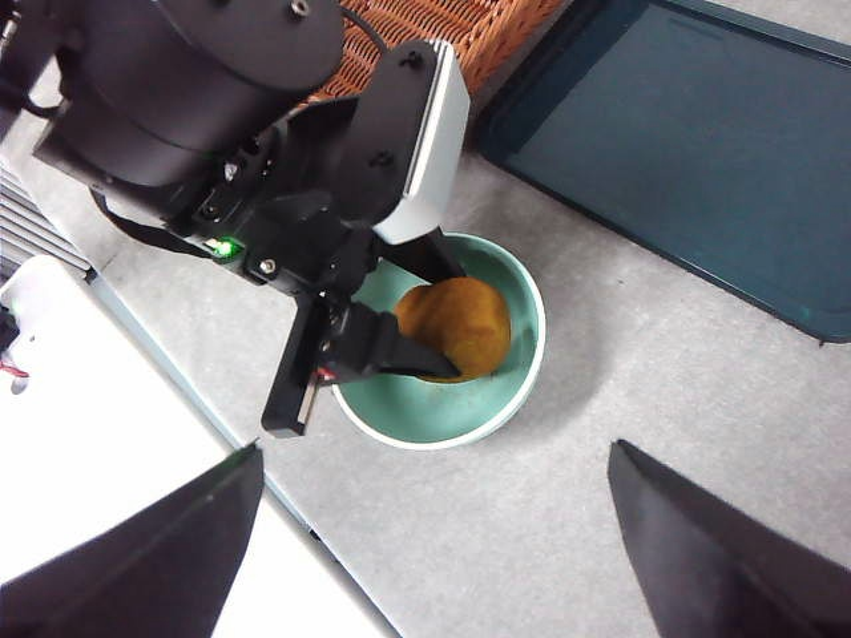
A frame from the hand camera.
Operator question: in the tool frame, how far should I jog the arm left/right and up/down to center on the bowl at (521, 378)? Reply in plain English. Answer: It's 0.043 metres right and 0.067 metres down.
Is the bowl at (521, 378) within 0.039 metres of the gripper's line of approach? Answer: no
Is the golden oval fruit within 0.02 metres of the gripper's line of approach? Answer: no
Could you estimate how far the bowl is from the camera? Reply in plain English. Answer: Depth: 0.304 metres.
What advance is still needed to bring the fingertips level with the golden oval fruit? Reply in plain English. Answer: 0.164 metres forward.
